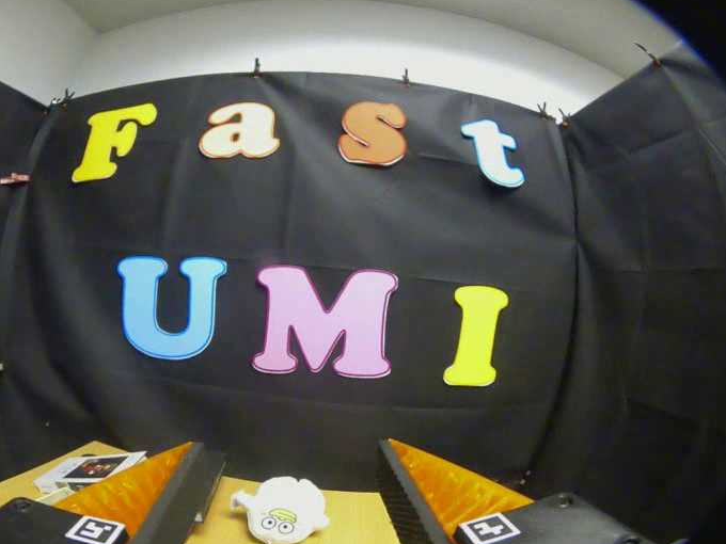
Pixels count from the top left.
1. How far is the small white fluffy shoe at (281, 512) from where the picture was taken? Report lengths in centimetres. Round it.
Around 46 centimetres.
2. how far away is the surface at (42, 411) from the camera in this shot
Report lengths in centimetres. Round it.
Roughly 71 centimetres from the viewpoint.
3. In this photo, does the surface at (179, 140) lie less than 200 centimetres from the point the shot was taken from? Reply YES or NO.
YES
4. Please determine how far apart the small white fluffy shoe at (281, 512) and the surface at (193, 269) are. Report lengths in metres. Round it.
They're about 0.71 metres apart.
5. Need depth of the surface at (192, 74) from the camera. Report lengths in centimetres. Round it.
It's about 97 centimetres away.
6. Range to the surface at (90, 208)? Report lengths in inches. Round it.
Roughly 33 inches.
